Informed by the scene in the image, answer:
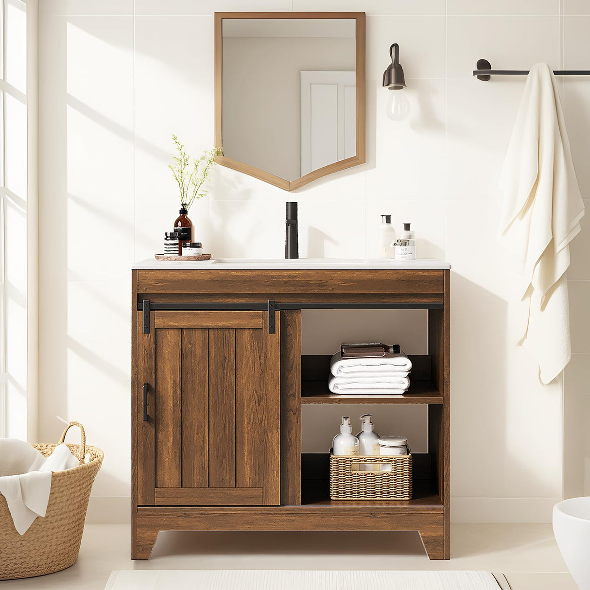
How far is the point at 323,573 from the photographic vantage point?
2.04 meters

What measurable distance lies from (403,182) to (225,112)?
729mm

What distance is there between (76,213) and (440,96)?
4.80 ft

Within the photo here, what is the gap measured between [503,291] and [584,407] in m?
0.56

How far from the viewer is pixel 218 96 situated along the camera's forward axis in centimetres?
249

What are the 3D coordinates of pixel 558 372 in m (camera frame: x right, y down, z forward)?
(0.97, 0.28, 2.43)

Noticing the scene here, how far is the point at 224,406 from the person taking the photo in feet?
6.98

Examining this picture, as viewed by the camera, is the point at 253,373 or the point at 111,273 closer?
the point at 253,373

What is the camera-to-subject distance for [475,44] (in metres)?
2.50

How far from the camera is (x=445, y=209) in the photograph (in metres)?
2.54

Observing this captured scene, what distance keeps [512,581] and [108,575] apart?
4.16 feet

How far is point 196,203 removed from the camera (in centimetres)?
254

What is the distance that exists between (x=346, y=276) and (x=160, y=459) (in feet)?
2.76

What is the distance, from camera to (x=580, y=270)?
256cm

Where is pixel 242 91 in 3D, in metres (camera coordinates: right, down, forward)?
(-0.20, -0.77, 2.50)

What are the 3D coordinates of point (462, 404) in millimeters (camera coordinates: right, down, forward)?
(650, 426, 2568)

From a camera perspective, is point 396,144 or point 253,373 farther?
point 396,144

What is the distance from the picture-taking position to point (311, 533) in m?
2.43

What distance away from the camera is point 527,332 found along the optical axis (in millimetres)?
2496

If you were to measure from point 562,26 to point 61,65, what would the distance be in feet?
6.23
